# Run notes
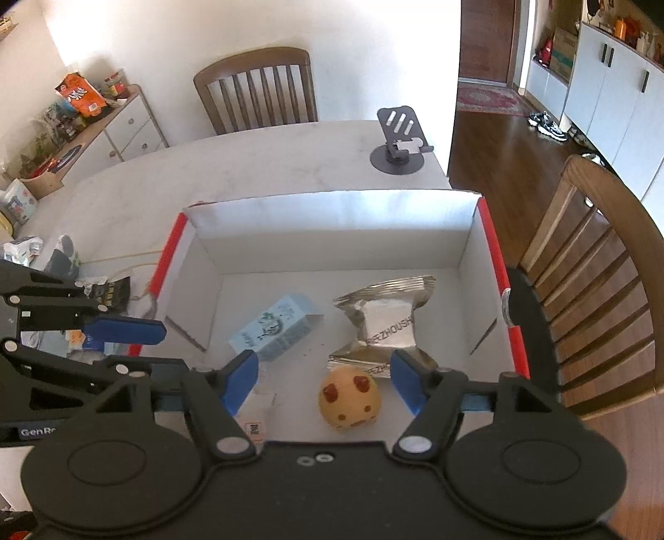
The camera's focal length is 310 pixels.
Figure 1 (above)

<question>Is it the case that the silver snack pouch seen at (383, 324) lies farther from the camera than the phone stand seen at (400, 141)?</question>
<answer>No.</answer>
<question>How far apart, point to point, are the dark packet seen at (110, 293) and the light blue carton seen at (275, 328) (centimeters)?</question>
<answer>Around 25.2 centimeters, point to point.</answer>
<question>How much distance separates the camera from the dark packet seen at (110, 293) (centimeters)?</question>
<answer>Roughly 34.0 centimeters.</answer>
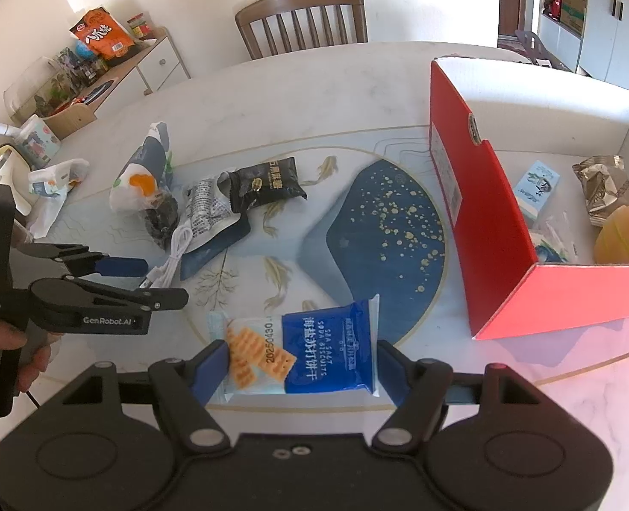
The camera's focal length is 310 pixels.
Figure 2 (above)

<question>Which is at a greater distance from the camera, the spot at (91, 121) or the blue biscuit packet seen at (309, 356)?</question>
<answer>The spot at (91, 121) is the farther one.</answer>
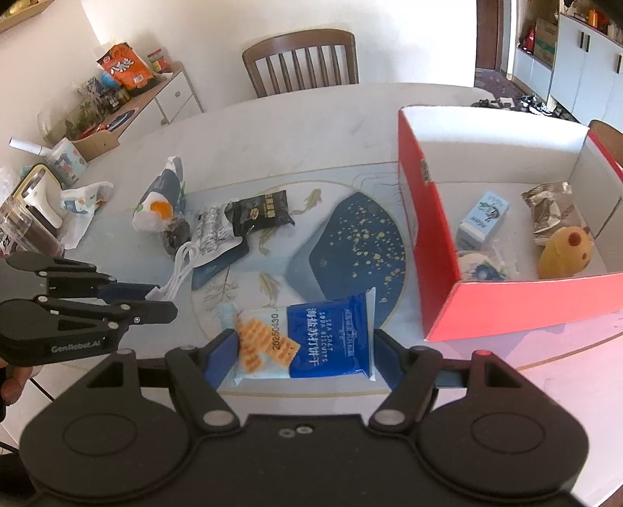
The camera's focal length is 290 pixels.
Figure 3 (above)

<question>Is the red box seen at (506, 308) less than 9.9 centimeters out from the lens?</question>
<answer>No.</answer>
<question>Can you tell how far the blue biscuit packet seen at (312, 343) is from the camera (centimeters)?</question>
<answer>It's 13.3 centimeters away.</answer>
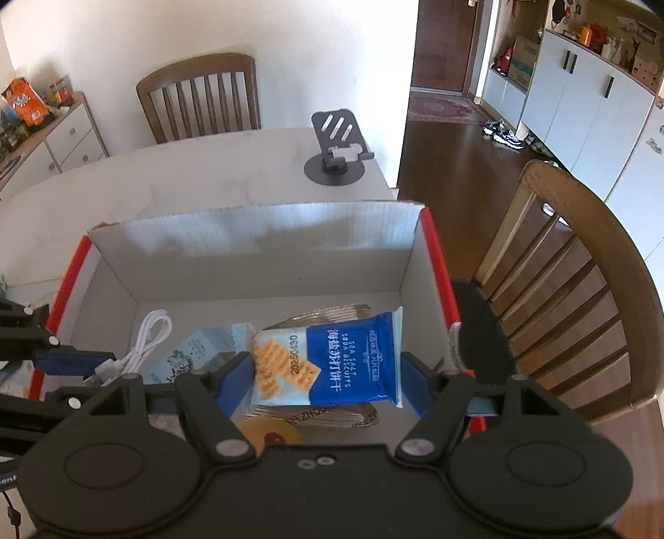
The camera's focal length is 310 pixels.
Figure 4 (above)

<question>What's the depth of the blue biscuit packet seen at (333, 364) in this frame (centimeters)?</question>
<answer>It's roughly 13.4 centimeters from the lens.</answer>
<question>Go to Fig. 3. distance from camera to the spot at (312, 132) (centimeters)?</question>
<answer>It's about 44.8 centimeters away.</answer>
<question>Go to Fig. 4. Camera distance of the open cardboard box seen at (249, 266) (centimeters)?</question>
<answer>Its depth is about 25.5 centimeters.</answer>
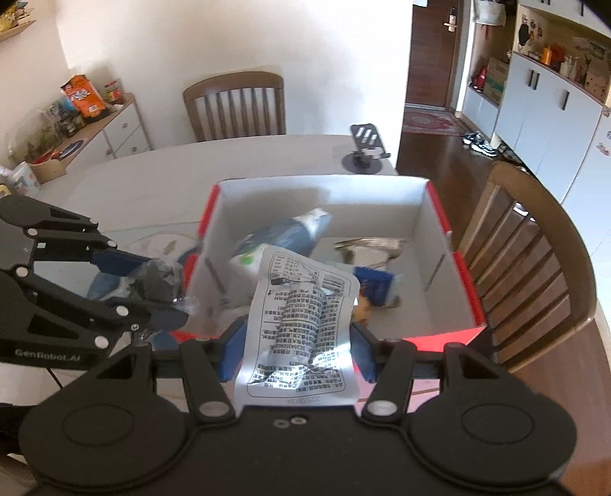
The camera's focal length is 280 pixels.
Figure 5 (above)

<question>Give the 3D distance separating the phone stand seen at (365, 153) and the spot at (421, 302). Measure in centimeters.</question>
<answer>Around 29.0 centimeters, point to point.</answer>
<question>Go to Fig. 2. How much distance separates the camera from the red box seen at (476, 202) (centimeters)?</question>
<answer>Approximately 18.7 centimeters.</answer>
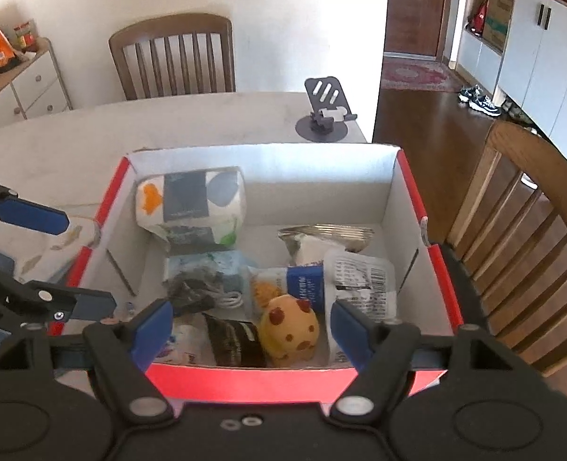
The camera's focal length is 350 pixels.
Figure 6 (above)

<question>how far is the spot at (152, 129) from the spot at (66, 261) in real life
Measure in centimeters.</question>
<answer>Somewhere around 28.1 centimeters.</answer>
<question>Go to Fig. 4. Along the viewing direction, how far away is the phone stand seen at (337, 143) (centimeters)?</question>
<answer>That's 36.4 centimeters.</answer>
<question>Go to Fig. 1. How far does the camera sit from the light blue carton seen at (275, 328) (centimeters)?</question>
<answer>It's roughly 27.5 centimeters from the lens.</answer>
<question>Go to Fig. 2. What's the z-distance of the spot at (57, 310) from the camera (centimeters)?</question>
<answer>The camera is 14.9 centimeters from the spot at (57, 310).</answer>
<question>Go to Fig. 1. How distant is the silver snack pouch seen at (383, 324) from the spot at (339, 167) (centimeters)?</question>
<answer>Close to 28.3 centimeters.</answer>
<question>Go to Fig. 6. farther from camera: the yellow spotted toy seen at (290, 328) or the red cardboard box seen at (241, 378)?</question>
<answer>The yellow spotted toy.</answer>
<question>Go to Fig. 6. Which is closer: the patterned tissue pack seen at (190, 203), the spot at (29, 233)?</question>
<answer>The patterned tissue pack seen at (190, 203) is closest.</answer>
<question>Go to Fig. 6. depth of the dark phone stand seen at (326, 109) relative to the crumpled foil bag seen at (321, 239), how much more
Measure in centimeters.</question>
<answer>Roughly 15.2 centimeters.</answer>
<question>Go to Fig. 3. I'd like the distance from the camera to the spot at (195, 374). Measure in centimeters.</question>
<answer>I'd estimate 7.4 centimeters.</answer>
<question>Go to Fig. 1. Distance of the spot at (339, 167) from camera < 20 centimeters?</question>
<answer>No.</answer>
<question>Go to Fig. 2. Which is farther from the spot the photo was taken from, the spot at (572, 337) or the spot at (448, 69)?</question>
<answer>The spot at (448, 69).</answer>
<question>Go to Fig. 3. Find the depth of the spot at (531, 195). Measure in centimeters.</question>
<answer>Roughly 25.1 centimeters from the viewpoint.</answer>
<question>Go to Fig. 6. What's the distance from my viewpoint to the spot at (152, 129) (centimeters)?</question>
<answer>About 55.0 centimeters from the camera.</answer>
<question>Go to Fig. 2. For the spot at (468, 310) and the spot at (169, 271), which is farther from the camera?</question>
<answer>It would be the spot at (169, 271).</answer>
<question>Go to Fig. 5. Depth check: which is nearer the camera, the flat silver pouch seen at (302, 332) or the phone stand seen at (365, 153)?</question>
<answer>The flat silver pouch is nearer the lens.</answer>
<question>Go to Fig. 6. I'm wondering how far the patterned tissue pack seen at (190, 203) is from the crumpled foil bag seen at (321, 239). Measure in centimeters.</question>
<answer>Approximately 12.8 centimeters.</answer>
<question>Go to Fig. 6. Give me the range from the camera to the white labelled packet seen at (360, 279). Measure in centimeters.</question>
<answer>It's roughly 29.1 centimeters from the lens.</answer>
